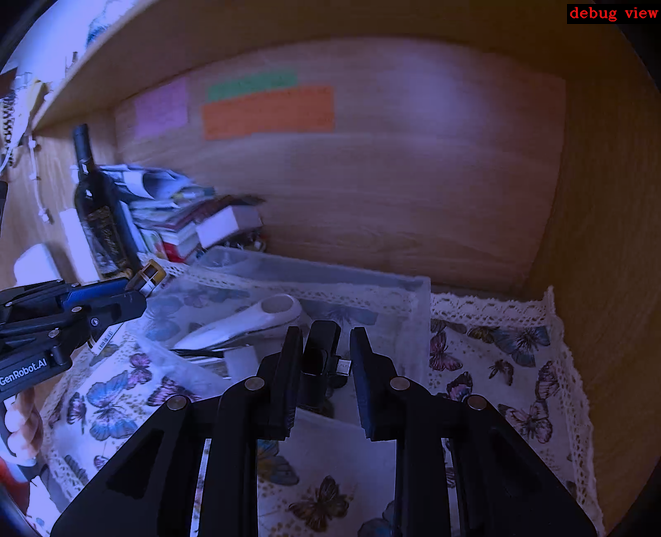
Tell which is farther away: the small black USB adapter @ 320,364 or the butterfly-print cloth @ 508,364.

The butterfly-print cloth

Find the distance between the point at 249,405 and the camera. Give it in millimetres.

67 millimetres

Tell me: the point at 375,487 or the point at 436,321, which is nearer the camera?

The point at 375,487

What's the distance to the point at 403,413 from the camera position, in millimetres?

68 millimetres

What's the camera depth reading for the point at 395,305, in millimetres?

300 millimetres

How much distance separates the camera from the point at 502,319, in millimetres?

258 millimetres

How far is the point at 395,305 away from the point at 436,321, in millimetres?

53 millimetres

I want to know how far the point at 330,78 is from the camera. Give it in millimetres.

246 millimetres

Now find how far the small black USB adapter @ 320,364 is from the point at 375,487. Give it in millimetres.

128 millimetres

